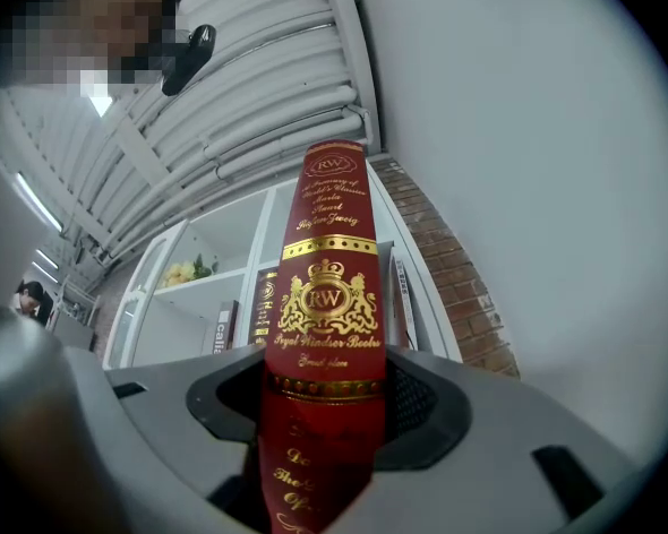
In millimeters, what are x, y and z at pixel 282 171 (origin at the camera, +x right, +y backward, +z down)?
(-358, -1065, -667)

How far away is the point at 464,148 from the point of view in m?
0.39

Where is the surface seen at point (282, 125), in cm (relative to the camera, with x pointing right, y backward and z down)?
(-29.5, -78.9, -82.2)

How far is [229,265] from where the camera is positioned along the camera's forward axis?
708mm

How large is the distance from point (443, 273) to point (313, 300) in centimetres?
59.0

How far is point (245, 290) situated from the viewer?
29.3cm

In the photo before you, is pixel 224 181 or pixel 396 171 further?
pixel 224 181

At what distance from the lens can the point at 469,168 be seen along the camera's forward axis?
15.80 inches

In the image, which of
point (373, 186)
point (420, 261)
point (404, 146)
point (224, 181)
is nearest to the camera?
point (420, 261)

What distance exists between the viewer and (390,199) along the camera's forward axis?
0.34 metres

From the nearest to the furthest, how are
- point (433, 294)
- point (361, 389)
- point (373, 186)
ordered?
1. point (361, 389)
2. point (433, 294)
3. point (373, 186)

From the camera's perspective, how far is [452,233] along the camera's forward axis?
0.60 metres

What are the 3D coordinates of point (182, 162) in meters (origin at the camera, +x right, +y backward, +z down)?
(-1.413, -1.114, -0.975)

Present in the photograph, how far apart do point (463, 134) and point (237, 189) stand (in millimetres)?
1360

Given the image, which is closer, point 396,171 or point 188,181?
point 396,171

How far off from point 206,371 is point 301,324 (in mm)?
47

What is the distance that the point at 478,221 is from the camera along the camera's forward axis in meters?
0.44

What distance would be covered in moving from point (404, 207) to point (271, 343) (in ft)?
2.68

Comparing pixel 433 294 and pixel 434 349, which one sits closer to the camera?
pixel 434 349

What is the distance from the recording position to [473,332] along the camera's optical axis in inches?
15.92

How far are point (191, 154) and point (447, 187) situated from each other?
6.339 feet

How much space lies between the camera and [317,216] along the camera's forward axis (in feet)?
0.33

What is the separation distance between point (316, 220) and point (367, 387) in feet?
0.31
